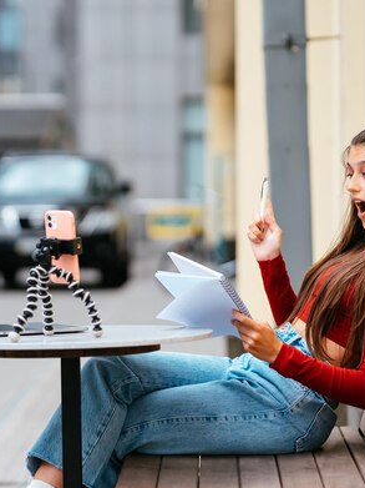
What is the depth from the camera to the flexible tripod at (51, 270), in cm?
443.4
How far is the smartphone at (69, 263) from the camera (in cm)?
448.8
